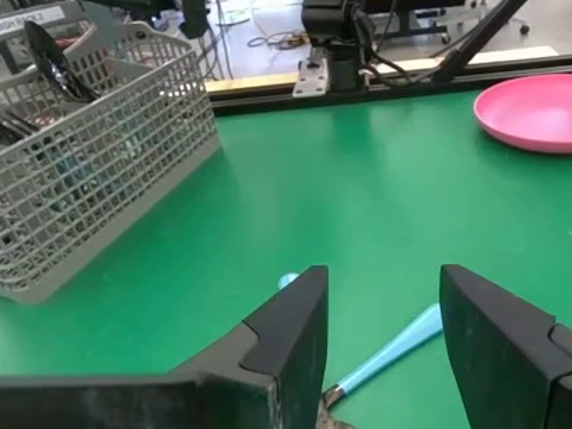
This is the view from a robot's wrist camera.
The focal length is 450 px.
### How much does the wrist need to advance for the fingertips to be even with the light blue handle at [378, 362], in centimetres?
15.3 cm ahead.

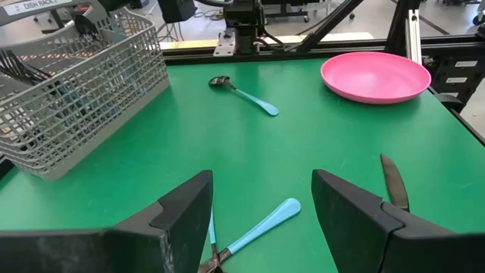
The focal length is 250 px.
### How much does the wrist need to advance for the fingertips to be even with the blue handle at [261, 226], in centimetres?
13.2 cm ahead.

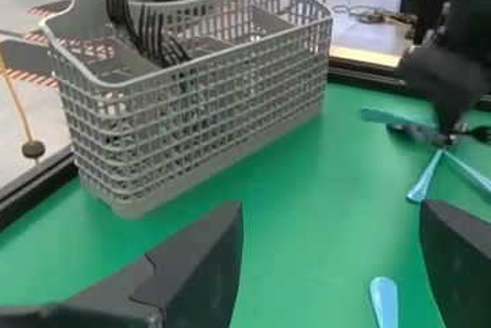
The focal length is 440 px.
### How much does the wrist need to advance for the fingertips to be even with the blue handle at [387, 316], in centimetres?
16.0 cm ahead.

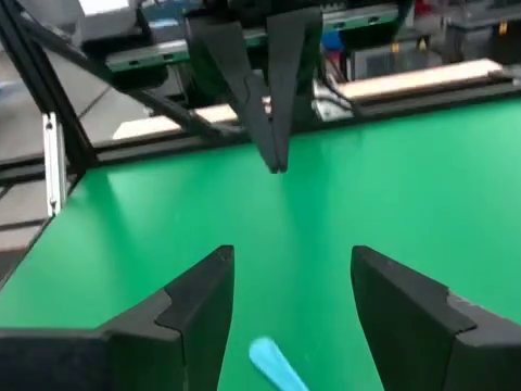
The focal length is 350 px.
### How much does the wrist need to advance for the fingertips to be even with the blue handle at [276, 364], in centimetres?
10.6 cm ahead.

